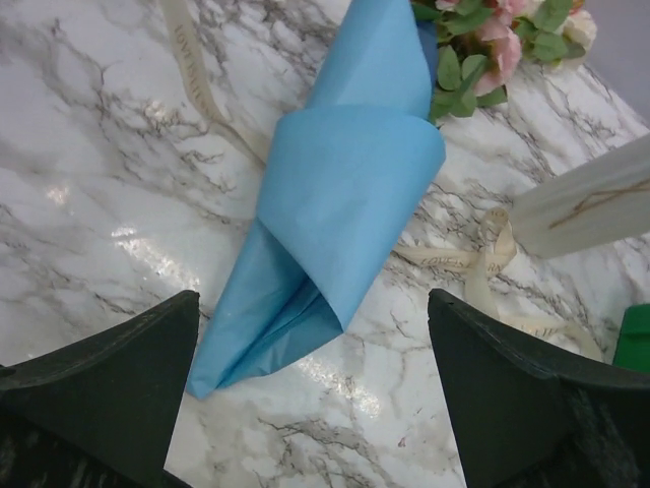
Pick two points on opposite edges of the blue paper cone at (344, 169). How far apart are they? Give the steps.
Actual size ≈ 33.8 cm
Opposite edges: (218, 387), (427, 27)
Apparent size = √((427 − 218)² + (387 − 27)²) = 416 px
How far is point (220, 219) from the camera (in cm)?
33.2
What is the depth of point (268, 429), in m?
0.305
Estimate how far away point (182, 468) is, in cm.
27.8
